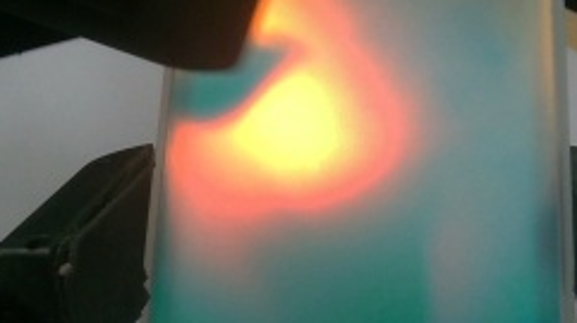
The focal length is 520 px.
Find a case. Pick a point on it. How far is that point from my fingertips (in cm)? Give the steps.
Where the fingertips would meet: at (341, 180), depth ≈ 11.2 cm
Case: at (357, 161), depth ≈ 8.2 cm
Ahead = object depth - fingertip depth = 8.2 - 11.2 = -3.0 cm
Right of the fingertips ≈ 0.0 cm
Down from the fingertips ≈ -0.5 cm
Straight-line distance = √(ahead² + right² + down²) = √((-3.0)² + 0.0² + (-0.5)²) = 3.0 cm
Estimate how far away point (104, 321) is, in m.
0.07
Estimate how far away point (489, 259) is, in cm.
7.8
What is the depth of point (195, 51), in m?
0.07
